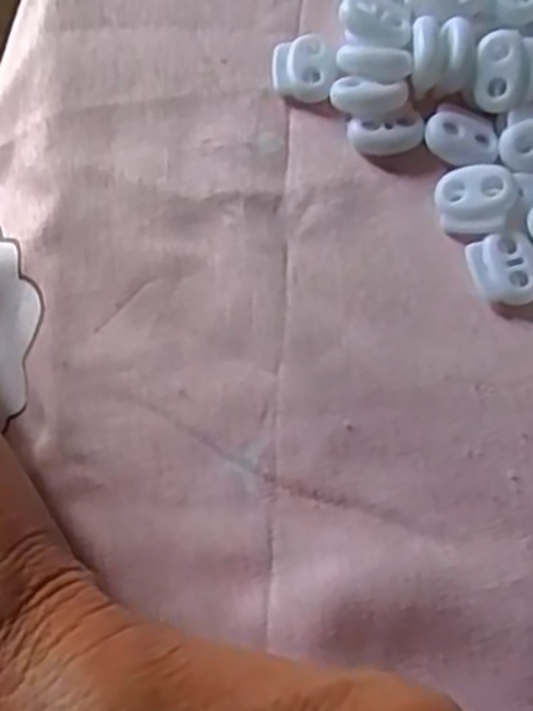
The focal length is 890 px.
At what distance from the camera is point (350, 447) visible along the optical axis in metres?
0.231

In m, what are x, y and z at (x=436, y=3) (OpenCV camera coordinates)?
(0.049, -0.102, 0.268)

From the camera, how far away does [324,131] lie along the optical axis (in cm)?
26.7

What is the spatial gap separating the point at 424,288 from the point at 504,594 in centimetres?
8.5

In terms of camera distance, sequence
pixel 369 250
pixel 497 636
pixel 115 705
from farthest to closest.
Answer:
pixel 369 250 → pixel 497 636 → pixel 115 705

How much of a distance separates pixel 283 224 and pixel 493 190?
0.058 m

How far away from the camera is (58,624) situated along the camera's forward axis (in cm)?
15.5

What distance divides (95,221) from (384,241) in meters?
0.082

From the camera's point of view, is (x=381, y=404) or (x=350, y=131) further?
(x=350, y=131)

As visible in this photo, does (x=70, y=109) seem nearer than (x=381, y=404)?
No

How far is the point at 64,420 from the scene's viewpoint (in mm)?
230

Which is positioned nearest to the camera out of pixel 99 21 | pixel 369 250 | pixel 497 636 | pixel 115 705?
pixel 115 705

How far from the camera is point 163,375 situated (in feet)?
0.777

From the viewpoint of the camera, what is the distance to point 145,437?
230mm

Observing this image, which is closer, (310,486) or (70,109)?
(310,486)

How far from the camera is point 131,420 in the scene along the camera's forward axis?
0.760 ft

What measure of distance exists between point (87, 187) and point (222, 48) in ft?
0.205

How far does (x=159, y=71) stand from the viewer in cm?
27.0

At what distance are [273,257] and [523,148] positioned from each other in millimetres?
78

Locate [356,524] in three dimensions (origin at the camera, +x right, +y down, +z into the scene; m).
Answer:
(0.023, 0.043, 0.224)

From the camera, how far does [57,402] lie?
9.14 inches

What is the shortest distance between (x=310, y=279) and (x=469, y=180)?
0.173 ft

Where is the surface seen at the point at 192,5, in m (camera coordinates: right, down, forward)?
(-0.023, -0.109, 0.282)
